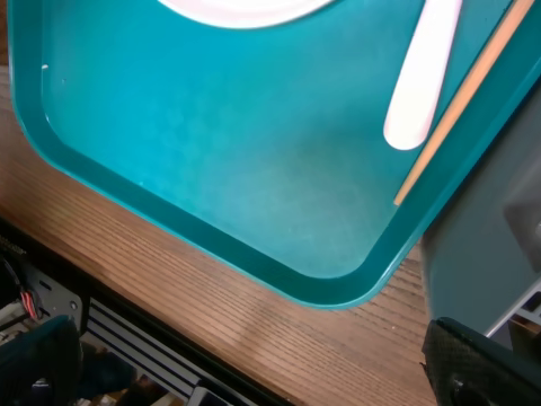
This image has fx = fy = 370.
> whats the distance gripper tips -> the wooden stick at 487,60
Tell me briefly.
About 162 mm from the wooden stick at 487,60.
